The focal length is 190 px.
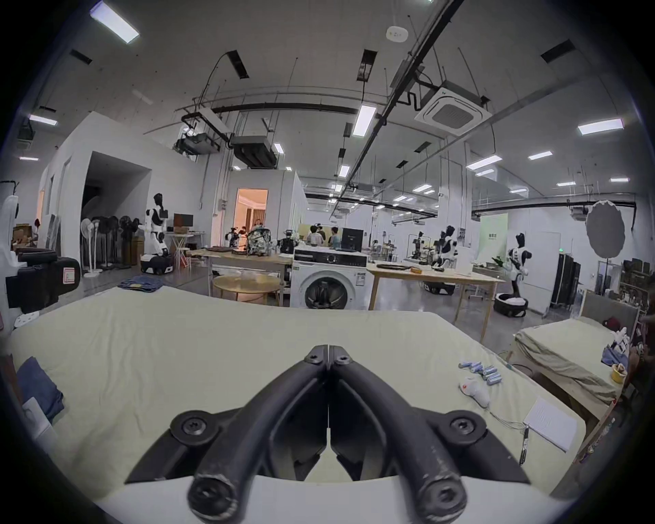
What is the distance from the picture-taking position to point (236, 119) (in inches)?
180.33

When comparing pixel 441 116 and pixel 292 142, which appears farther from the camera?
pixel 292 142

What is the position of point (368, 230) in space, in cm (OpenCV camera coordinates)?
(177.3, -137.0, 820.5)

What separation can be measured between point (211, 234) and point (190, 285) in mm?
3282

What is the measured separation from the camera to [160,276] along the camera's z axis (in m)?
2.687

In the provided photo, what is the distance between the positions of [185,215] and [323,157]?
6861mm

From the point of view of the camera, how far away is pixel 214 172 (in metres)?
5.110

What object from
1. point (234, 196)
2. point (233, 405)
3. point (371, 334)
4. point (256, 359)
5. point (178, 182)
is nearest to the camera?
point (233, 405)

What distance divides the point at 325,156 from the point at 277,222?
15.937ft

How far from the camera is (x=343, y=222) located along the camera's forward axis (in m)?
8.274

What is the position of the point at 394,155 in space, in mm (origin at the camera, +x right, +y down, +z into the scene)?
(3152, -5036, 7970)

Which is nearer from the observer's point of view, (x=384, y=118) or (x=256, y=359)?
(x=256, y=359)

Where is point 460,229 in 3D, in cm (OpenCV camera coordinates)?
(453.0, -111.8, 559.3)

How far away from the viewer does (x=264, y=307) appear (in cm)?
98.1

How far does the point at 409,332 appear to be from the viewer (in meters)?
0.822

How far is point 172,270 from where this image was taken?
315.8cm

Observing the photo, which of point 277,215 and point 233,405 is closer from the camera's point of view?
point 233,405

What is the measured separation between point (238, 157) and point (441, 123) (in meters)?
5.323

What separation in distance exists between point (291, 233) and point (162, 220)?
2.682 m

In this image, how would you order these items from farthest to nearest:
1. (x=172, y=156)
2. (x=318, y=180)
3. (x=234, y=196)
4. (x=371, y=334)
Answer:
1. (x=318, y=180)
2. (x=234, y=196)
3. (x=172, y=156)
4. (x=371, y=334)

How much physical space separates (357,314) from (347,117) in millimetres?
6925

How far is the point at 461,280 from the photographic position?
1570 mm

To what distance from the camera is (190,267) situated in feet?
11.958
